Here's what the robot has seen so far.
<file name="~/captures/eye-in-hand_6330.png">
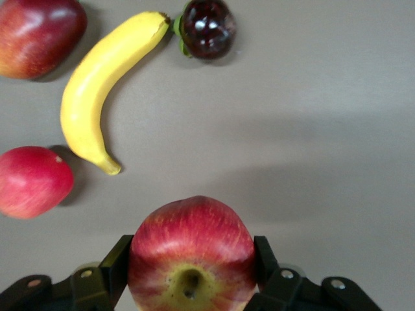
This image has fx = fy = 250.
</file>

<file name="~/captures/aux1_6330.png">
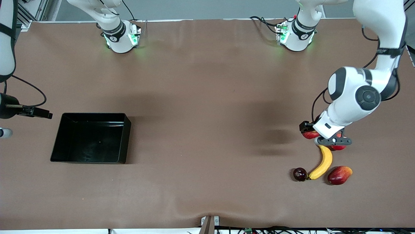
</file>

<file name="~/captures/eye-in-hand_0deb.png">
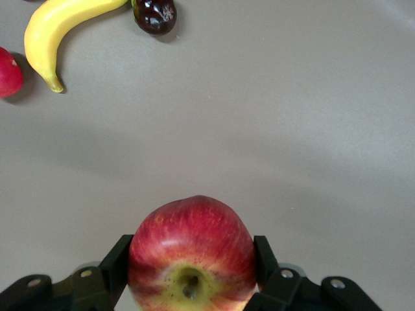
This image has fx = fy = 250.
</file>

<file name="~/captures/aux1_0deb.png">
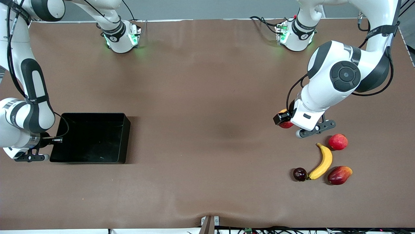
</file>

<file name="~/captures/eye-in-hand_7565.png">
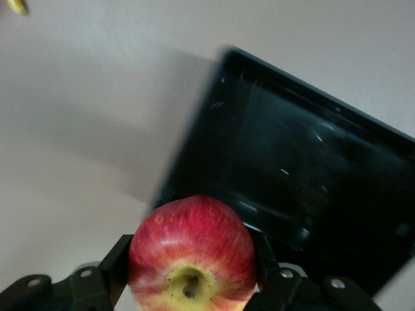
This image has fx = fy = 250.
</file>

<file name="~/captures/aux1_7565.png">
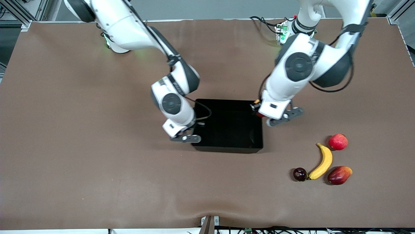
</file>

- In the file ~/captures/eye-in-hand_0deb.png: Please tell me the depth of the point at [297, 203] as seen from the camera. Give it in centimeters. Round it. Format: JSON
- {"estimate_cm": 44}
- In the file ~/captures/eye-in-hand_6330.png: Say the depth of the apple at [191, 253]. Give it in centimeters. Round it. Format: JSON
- {"estimate_cm": 12}
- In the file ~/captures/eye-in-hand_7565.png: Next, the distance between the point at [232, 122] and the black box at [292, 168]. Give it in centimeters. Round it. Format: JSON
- {"estimate_cm": 12}
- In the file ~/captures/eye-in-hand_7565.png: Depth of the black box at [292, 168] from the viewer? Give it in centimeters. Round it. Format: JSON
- {"estimate_cm": 40}
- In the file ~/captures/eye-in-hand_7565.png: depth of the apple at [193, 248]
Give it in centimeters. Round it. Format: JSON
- {"estimate_cm": 12}
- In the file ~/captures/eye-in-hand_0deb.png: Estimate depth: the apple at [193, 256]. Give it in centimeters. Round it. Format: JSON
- {"estimate_cm": 12}
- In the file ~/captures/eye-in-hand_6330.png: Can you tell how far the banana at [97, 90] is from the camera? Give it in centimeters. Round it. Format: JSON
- {"estimate_cm": 27}
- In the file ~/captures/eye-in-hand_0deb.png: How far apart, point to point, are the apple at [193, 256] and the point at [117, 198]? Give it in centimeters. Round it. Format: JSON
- {"estimate_cm": 35}
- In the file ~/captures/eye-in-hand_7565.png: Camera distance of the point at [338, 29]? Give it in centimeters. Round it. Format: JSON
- {"estimate_cm": 35}
